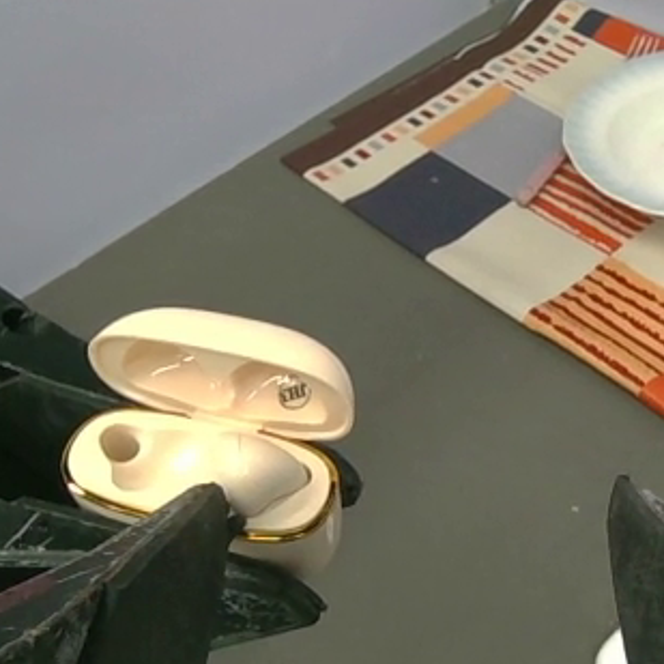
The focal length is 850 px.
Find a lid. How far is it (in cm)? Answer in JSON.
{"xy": [175, 359], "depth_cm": 16.5}
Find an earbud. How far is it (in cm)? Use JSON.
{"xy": [256, 475], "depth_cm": 15.5}
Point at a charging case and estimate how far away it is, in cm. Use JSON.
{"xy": [213, 374], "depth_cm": 16.7}
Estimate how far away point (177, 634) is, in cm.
11.7
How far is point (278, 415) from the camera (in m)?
0.168
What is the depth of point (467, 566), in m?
0.448
